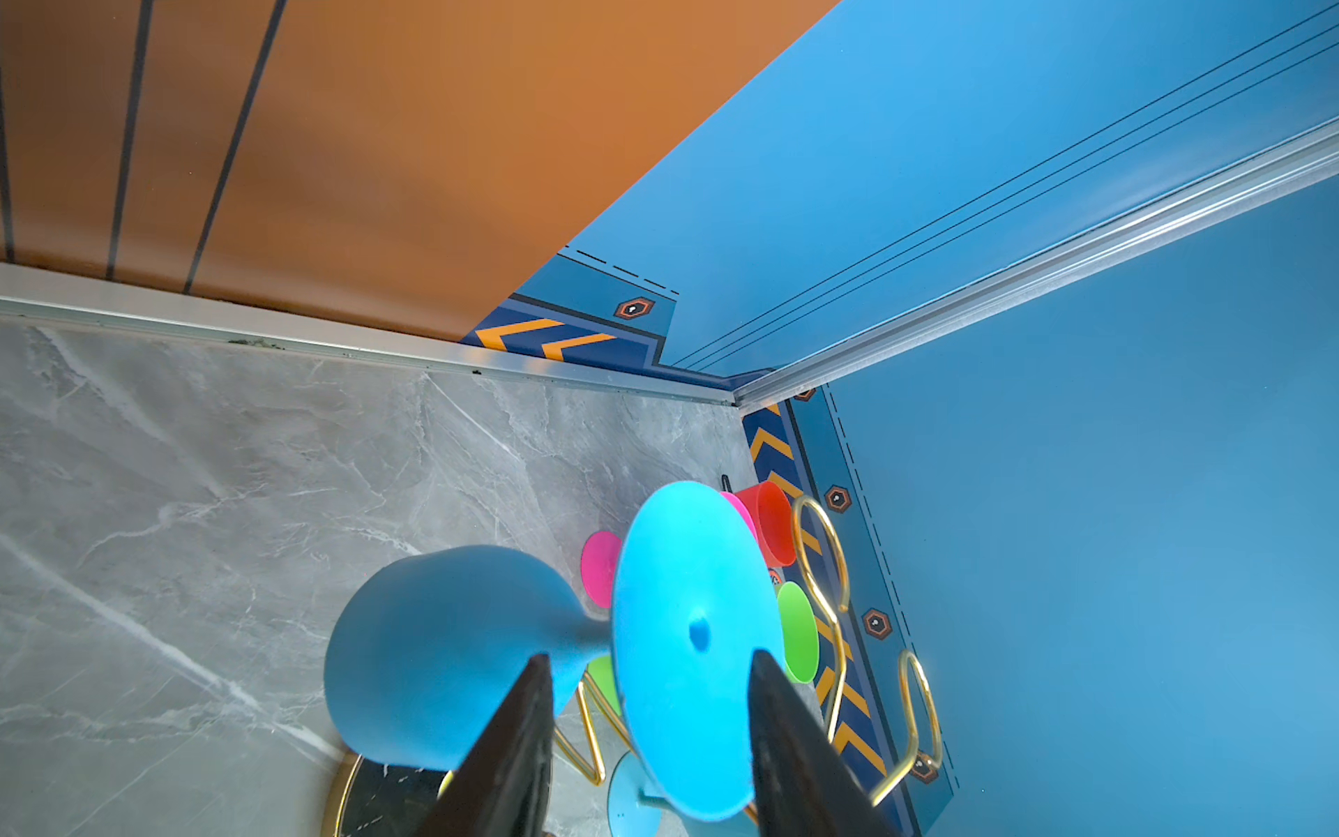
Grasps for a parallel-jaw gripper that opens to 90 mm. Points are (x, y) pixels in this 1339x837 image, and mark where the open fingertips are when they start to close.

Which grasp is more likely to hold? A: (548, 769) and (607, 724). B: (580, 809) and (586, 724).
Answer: A

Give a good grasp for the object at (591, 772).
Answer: [[558, 753], [598, 730]]

